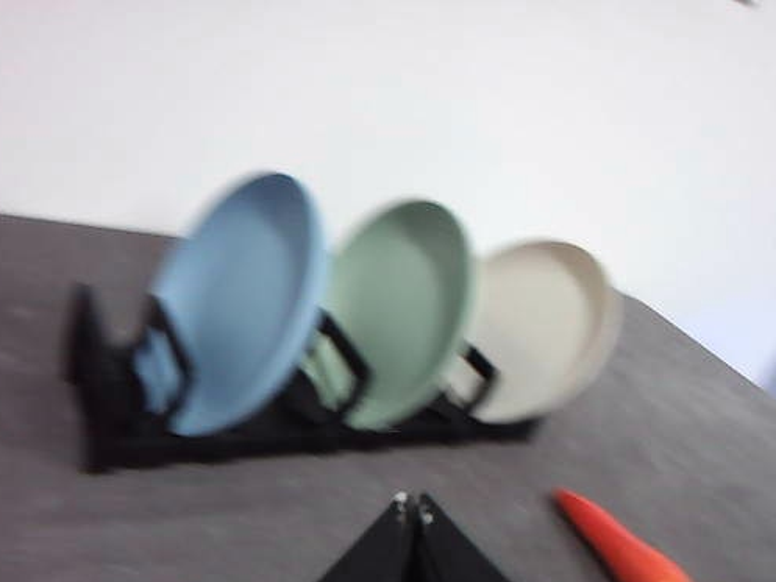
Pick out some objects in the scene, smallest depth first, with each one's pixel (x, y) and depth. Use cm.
- black dish rack: [117, 428]; 47.5 cm
- blue plate: [242, 294]; 53.1 cm
- green plate: [402, 289]; 62.1 cm

